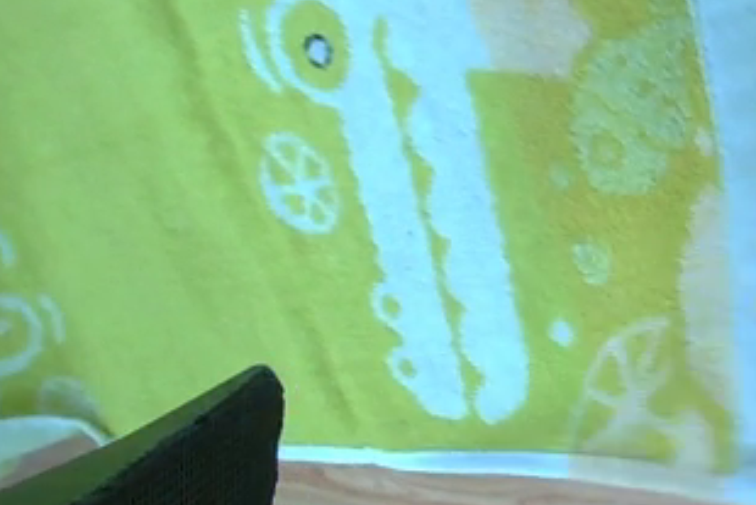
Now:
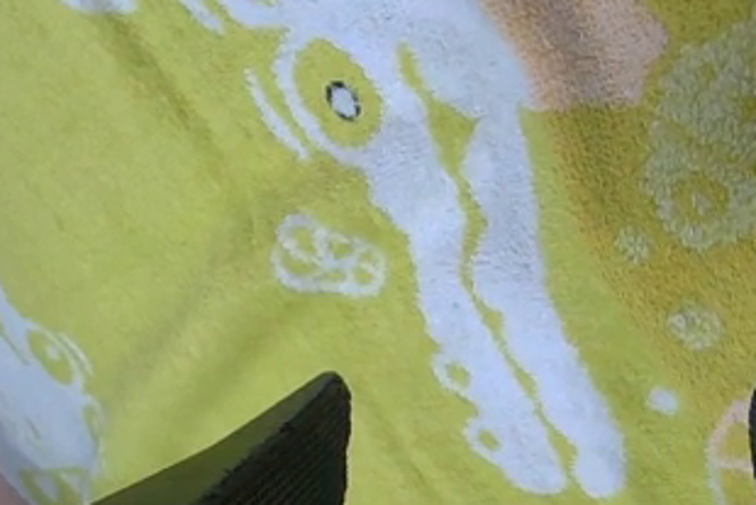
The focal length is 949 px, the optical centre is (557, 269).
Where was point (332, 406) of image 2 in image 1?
on the gripper
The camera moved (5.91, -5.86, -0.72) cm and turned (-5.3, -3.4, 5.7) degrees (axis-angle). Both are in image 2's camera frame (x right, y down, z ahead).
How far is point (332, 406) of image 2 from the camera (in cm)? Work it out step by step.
Match in image 1: it moves with the camera, so can't triangulate
Depth by eye ≈ 13.6 cm
